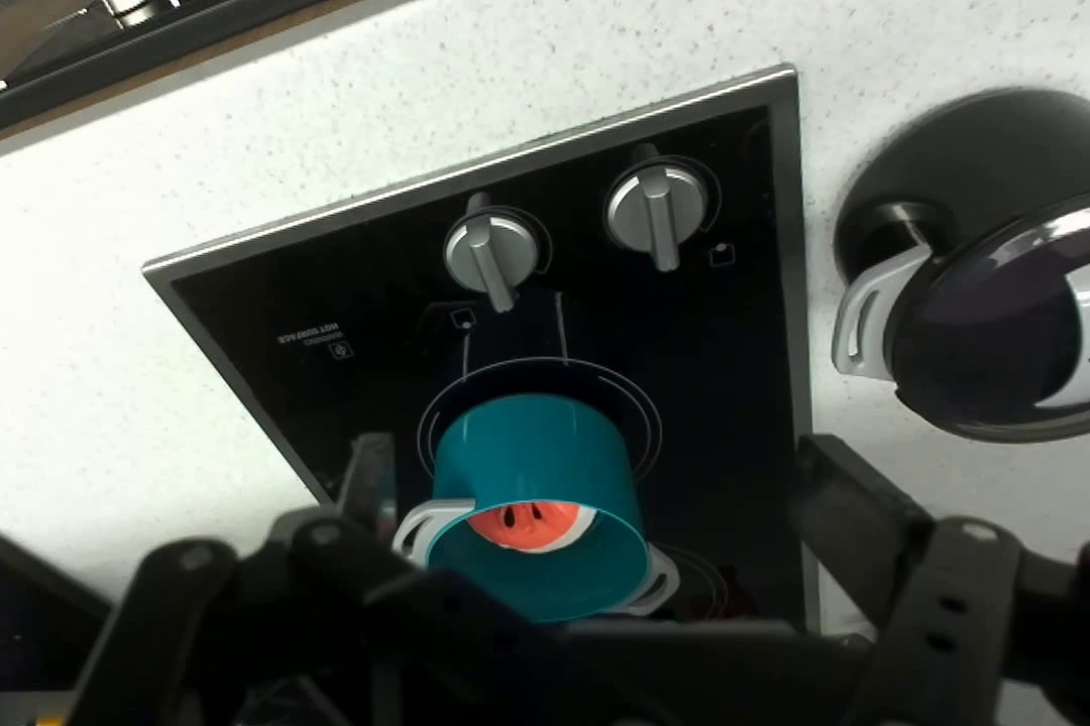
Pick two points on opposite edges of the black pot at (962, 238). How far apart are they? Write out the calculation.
Actual size ≈ 13.1 cm
Edge pixels: (960, 101), (960, 435)
Apparent size = 435 - 101 = 334 px
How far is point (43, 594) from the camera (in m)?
0.573
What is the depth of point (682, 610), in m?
0.573
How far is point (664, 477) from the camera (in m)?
0.458
